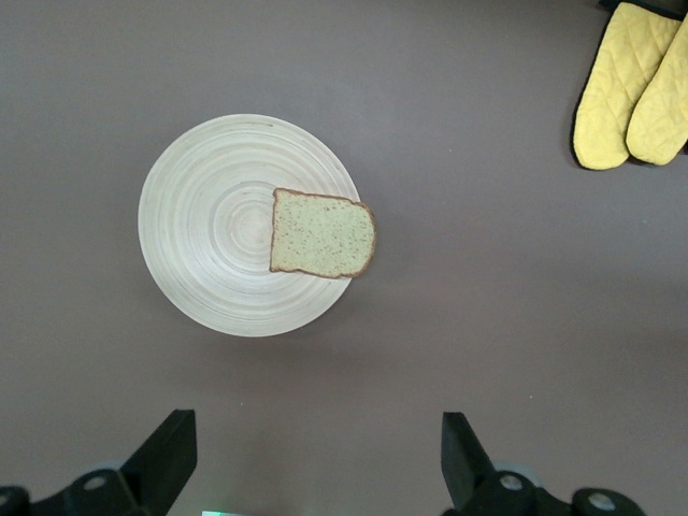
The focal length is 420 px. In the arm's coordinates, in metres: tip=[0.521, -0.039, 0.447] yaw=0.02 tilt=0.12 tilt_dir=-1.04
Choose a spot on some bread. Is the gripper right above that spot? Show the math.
Bread: pixel (324, 233)
Spot straight below the gripper: (322, 251)
Error right in the image ≈ 0.003 m
Error up in the image ≈ 0.024 m
Image right, in the arm's axes = (cos(yaw), sin(yaw)) = (cos(0.02), sin(0.02)) = (1.000, 0.020)
Image up, in the arm's axes = (-sin(yaw), cos(yaw)) = (-0.020, 1.000)
Move = error right * image right + error up * image up = 0.003 * (1.000, 0.020) + 0.024 * (-0.020, 1.000) = (0.003, 0.024) m
Goal = tip + move = (0.521, -0.039) + (0.003, 0.024) = (0.524, -0.015) m
Distance to move = sqrt(0.003^2 + 0.024^2) = 0.024 m
Lined up (within 0.02 m)? 0.024 >= 0.02, so no
